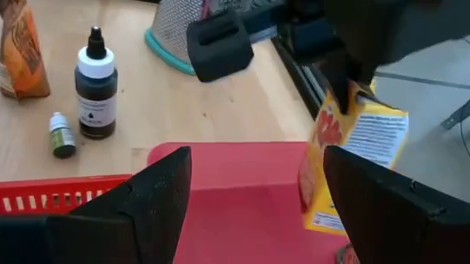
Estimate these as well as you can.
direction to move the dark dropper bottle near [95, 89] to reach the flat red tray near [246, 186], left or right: right
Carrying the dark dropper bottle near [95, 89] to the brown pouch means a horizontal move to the left in the frame.
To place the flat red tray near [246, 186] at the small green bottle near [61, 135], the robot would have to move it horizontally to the left in the image.
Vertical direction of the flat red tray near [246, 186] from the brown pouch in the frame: down
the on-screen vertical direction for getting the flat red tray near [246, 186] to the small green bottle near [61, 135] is up
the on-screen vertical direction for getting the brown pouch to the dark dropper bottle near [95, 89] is down
